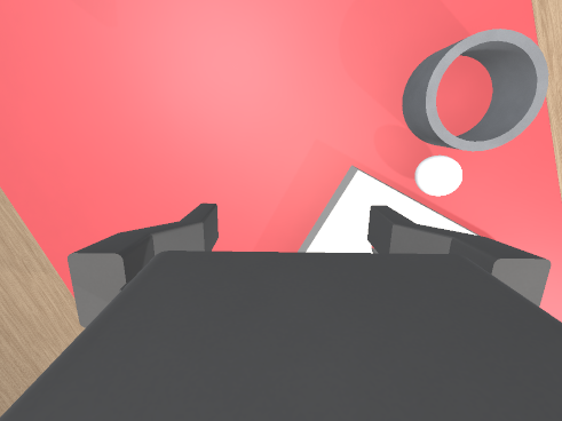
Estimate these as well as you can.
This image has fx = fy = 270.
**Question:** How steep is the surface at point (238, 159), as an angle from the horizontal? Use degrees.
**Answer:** 0

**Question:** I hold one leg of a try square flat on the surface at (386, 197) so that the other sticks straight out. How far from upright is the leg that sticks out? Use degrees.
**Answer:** 0

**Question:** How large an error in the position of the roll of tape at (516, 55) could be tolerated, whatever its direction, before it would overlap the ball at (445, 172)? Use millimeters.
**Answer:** 8

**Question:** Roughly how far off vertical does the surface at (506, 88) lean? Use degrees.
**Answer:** 0

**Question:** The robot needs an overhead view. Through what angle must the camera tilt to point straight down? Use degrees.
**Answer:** 19

